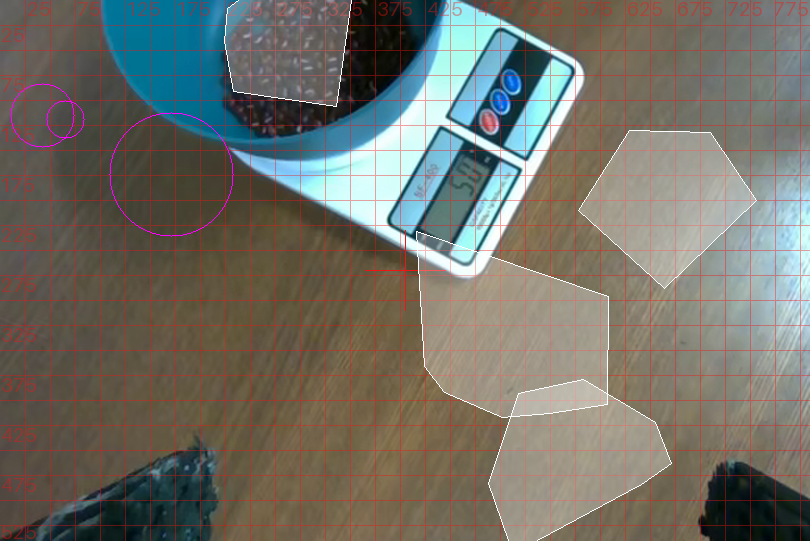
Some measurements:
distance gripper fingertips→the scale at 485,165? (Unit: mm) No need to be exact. 250mm
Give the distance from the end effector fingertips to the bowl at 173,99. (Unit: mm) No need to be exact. 261mm
